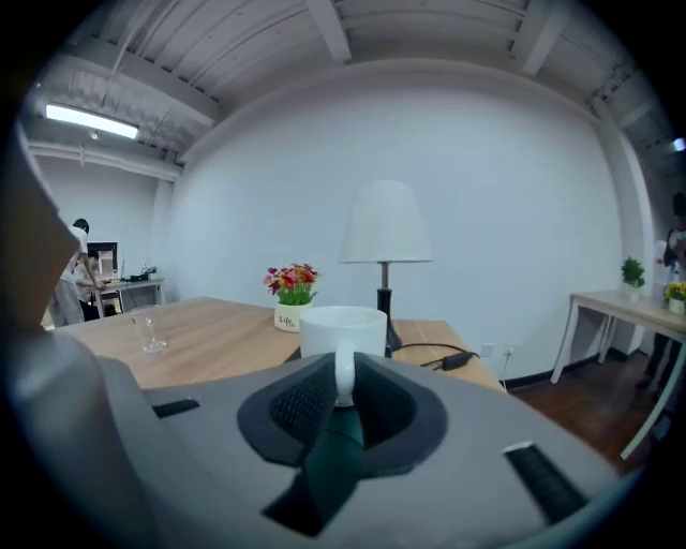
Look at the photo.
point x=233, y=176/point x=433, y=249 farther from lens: point x=233, y=176
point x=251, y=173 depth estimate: 1.2 m
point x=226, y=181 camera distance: 1.3 m
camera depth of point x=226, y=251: 1.4 m
